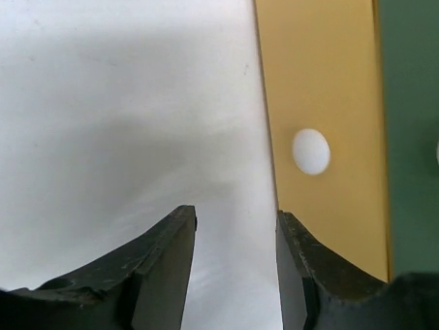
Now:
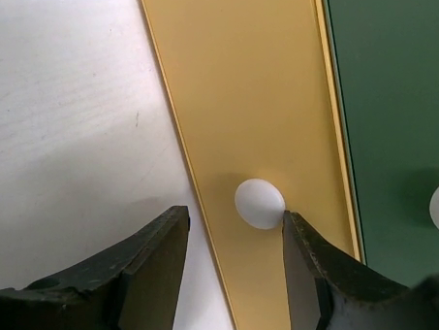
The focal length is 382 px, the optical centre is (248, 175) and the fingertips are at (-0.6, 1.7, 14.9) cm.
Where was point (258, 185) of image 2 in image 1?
[310, 135]
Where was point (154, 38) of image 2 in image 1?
[257, 11]
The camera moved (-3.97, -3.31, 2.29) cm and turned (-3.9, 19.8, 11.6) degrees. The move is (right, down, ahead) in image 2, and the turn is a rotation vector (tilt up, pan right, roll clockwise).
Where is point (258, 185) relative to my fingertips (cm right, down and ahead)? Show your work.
Match in image 1: (310, 135)
Lens distortion: small
Corrected for the turn = (310, 135) rotated by (3.9, -19.8, -11.6) degrees = (165, 110)
Shift in x = 165 - 258 = -93 px
Pixels from centre = 165 - 248 = -83 px
Depth = (focal length × move right - pixels from centre × move ahead) / shift = (382 × (-3.97) - (-83) × 2.29) / (-93) = (-1516.54 - (-190.07)) / (-93) = -1326.47 / (-93) = 14.3 cm
Right of the camera = (x - centre x) × depth / focal length = (258 - 248) × 14.3 / 382 = 0.4 cm
Down from the camera = (y - centre y) × depth / focal length = (185 - 175) × 14.3 / 382 = 0.4 cm
Offset = (right, down, depth) - fingertips = (0.4, 0.4, 14.3) - (-0.6, 1.7, 14.9) = (1.0, -1.3, -0.6) cm
Between the fingers? maybe
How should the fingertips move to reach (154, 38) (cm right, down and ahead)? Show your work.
Match in image 1: (257, 11)
Lens distortion: small
Corrected for the turn = (257, 11) rotated by (3.9, -19.8, -11.6) degrees = (79, -18)
Shift in x = 79 - 154 = -75 px
Pixels from centre = 79 - 248 = -169 px
Depth = (focal length × move right - pixels from centre × move ahead) / shift = (382 × (-3.97) - (-169) × 2.29) / (-75) = (-1516.54 - (-387.01)) / (-75) = -1129.53 / (-75) = 15.1 cm
Right of the camera = (x - centre x) × depth / focal length = (154 - 248) × 15.1 / 382 = -3.7 cm
Down from the camera = (y - centre y) × depth / focal length = (38 - 175) × 15.1 / 382 = -5.4 cm
Offset = (right, down, depth) - fingertips = (-3.7, -5.4, 15.1) - (-0.6, 1.7, 14.9) = (-3.1, -7.1, 0.2) cm
Between the fingers? no
